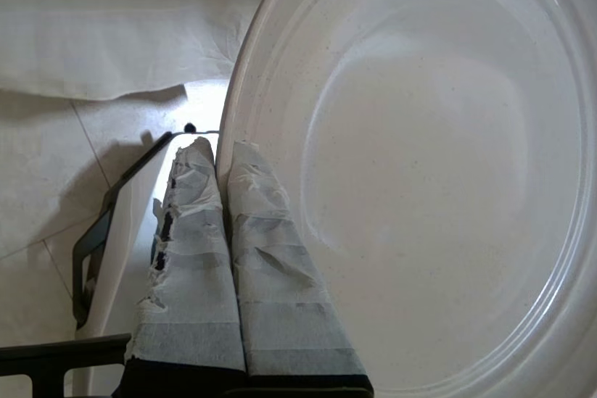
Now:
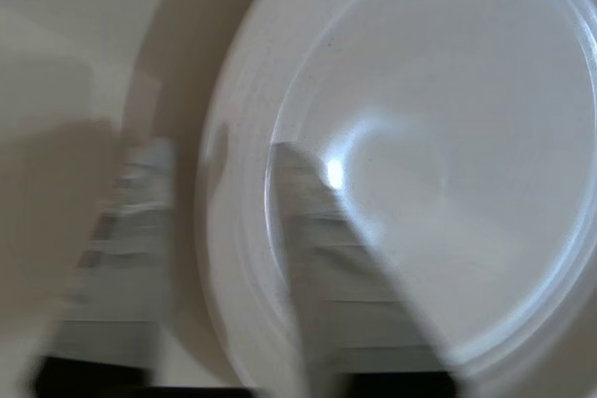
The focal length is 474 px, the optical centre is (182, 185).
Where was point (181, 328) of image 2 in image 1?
out of view
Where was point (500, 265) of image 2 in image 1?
out of view
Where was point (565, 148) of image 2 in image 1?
out of view
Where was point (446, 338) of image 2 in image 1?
out of view
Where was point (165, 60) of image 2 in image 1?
out of view
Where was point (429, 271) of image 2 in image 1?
out of view
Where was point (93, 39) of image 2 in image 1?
out of view
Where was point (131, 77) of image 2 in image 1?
out of view
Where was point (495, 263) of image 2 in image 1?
out of view
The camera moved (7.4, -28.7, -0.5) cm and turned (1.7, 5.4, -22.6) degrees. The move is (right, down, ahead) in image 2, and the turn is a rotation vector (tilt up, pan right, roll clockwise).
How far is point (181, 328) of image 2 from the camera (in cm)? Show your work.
Match in image 1: out of view, so can't triangulate
Depth ≈ 16.1 cm
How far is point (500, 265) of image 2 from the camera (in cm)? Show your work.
Match in image 1: out of view, so can't triangulate
Depth ≈ 19.6 cm
